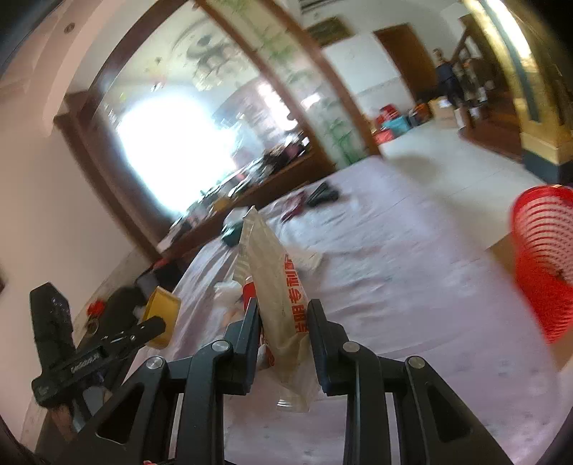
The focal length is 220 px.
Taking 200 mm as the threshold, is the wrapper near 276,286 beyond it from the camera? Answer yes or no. no
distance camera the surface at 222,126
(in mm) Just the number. 2147
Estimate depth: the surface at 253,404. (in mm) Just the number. 237
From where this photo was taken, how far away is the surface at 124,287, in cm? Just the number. 130.3
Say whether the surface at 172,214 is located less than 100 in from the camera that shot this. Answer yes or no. yes
